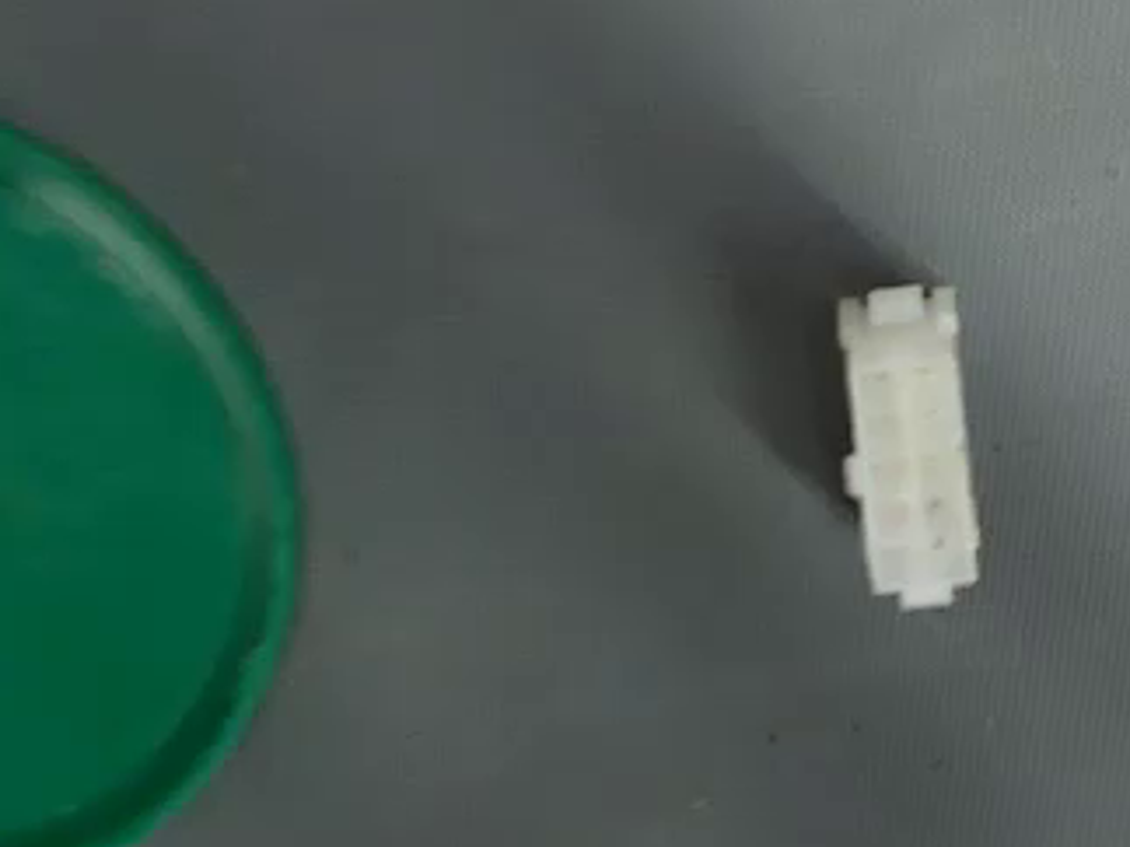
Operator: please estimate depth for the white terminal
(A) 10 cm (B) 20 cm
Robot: (B)
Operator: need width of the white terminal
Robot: 1 cm
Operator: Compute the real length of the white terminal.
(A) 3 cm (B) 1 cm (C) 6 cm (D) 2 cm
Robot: (A)
